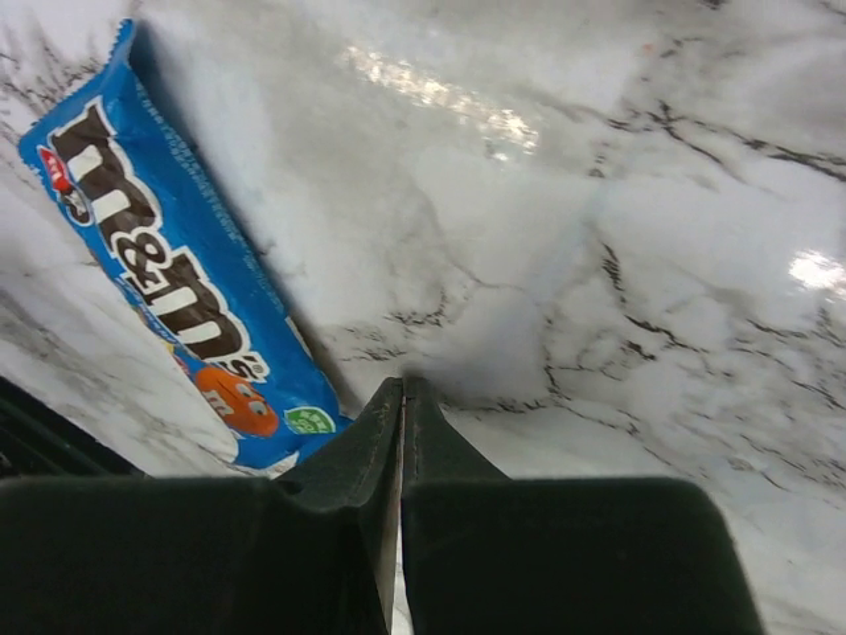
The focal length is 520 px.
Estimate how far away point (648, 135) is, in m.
0.091
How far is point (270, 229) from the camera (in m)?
0.142
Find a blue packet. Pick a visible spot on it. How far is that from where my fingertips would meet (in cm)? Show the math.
Where the fingertips would meet: at (405, 389), depth ≈ 14.9 cm
Blue packet: at (127, 184), depth ≈ 12.7 cm
Forward = object depth - fingertip depth = 12.7 - 14.9 = -2.2 cm
Right of the fingertips ≈ -6.8 cm
Down from the fingertips ≈ -5.3 cm
Total distance = √(forward² + right² + down²) = √((-2.2)² + (-6.8)² + (-5.3)²) = 8.9 cm
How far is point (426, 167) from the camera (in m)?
0.112
